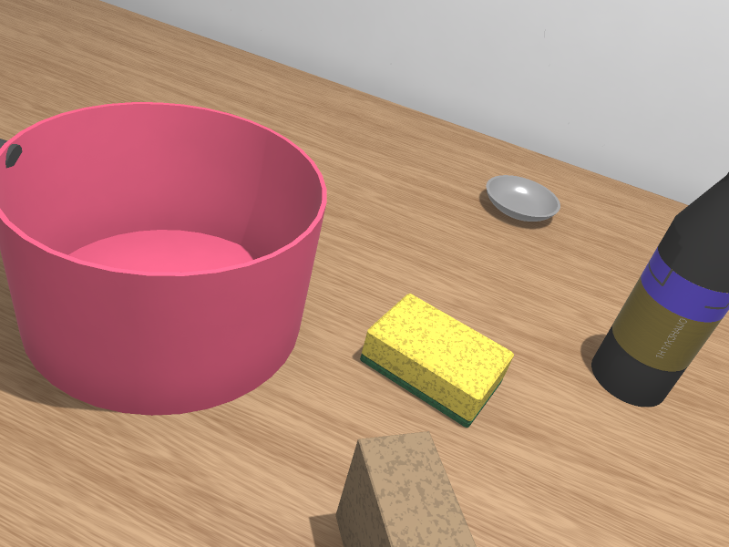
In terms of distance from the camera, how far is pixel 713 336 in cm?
57.7

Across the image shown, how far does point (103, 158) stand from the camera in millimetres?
478

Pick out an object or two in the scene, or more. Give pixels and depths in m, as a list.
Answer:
- bowl (522, 198): 0.702 m
- pot (160, 221): 0.535 m

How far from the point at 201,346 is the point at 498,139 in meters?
0.558

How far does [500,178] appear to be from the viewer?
0.700m

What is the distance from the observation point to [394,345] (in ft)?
1.461

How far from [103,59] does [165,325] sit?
55.6cm

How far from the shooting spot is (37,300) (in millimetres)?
359

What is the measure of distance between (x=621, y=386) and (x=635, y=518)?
105mm

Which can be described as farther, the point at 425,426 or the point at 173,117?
the point at 173,117

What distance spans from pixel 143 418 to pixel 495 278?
325mm

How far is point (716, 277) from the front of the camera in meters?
0.413

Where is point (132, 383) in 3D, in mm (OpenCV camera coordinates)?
(-136, 65, 381)

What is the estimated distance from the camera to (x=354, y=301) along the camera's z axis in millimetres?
522

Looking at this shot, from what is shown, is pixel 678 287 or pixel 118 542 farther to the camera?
pixel 678 287

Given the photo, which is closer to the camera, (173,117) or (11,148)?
(11,148)

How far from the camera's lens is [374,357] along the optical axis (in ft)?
1.509

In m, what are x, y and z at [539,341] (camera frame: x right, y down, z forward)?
(0.143, 0.055, 0.527)
